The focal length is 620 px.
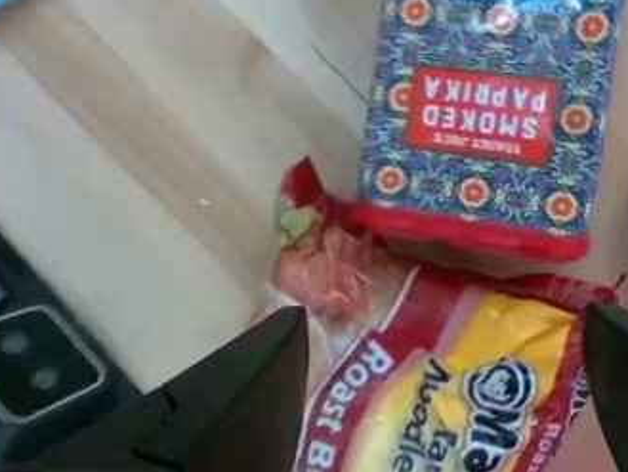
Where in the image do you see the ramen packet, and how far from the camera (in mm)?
(449,400), 174 mm

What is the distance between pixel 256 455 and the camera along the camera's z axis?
0.081 metres

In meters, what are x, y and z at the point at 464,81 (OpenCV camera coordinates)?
(0.039, -0.040, 0.157)

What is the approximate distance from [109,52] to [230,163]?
68 mm

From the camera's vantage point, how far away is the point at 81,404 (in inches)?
9.83

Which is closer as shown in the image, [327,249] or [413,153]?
[413,153]

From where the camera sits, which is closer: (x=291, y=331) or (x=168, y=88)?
(x=291, y=331)

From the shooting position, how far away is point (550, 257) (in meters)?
0.154

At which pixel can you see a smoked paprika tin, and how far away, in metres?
(499, 75), 0.154 metres

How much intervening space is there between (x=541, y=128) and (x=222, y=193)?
12.9 cm

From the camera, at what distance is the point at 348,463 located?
0.187 meters

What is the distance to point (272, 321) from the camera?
0.327ft

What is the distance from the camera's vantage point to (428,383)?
0.577ft

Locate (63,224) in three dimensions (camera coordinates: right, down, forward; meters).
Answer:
(-0.103, -0.005, 0.276)

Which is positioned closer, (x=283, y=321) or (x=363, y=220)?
(x=283, y=321)

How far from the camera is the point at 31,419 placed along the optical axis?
232 millimetres

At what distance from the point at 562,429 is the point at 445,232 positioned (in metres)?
0.072

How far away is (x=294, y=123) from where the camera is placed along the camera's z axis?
8.95 inches

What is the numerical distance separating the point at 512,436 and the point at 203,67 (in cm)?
16.9
